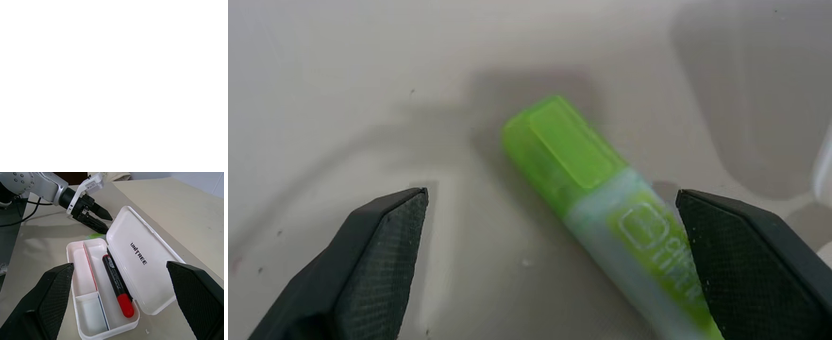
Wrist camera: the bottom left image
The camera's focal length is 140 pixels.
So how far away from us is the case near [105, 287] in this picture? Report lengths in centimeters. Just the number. 23
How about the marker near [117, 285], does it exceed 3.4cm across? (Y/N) N.
